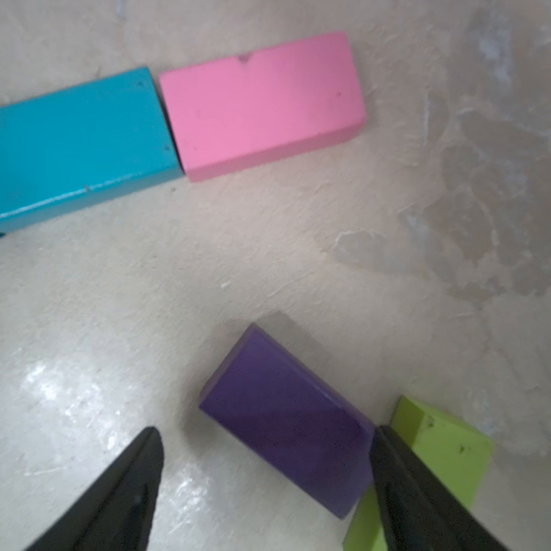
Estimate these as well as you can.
The small lime green block at pixel 441,443 within 10 cm of the fingers' ends? Reply YES or NO.
YES.
How far are the gripper fingertips from the purple block at pixel 289,424? A rough figure will do.
Approx. 1 cm.
